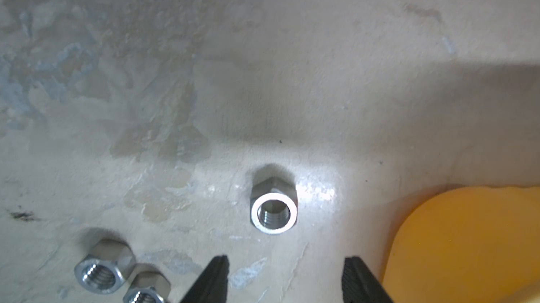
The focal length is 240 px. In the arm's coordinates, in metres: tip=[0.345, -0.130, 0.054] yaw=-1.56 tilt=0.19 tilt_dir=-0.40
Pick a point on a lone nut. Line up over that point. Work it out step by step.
Lone nut: at (274, 213)
Spot straight below the gripper: (284, 219)
Gap right in the picture ~ -0.005 m
Gap up in the picture ~ -0.001 m
Picture right, in the arm's axes = (cos(yaw), sin(yaw)) = (cos(-1.56), sin(-1.56)) = (0.011, -1.000)
Picture up, in the arm's axes = (-sin(yaw), cos(yaw)) = (1.000, 0.011)
Move = gap right * picture right + gap up * picture up = -0.005 * (0.011, -1.000) + (-0.001) * (1.000, 0.011) = (-0.001, 0.005) m
New position = tip + move = (0.345, -0.130) + (-0.001, 0.005) = (0.344, -0.125) m
Length of the move = sqrt((-0.001)**2 + 0.005**2) = 0.005 m
Lined up before the move (within 0.02 m)? 0.005 < 0.02, so yes
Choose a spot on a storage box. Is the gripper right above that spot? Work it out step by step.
Storage box: at (479, 239)
Spot straight below the gripper: (284, 219)
Gap right in the picture ~ 0.076 m
Gap up in the picture ~ 0.009 m, after correcting for the viewing angle (in raw pixels, the point is below the landing spot)
Picture right, in the arm's axes = (cos(yaw), sin(yaw)) = (cos(-1.56), sin(-1.56)) = (0.011, -1.000)
Picture up, in the arm's axes = (-sin(yaw), cos(yaw)) = (1.000, 0.011)
Move = gap right * picture right + gap up * picture up = 0.076 * (0.011, -1.000) + 0.009 * (1.000, 0.011) = (0.010, -0.076) m
New position = tip + move = (0.345, -0.130) + (0.010, -0.076) = (0.355, -0.206) m
Length of the move = sqrt(0.010**2 + (-0.076)**2) = 0.077 m
Lined up (within 0.02 m)? 0.077 >= 0.02, so no
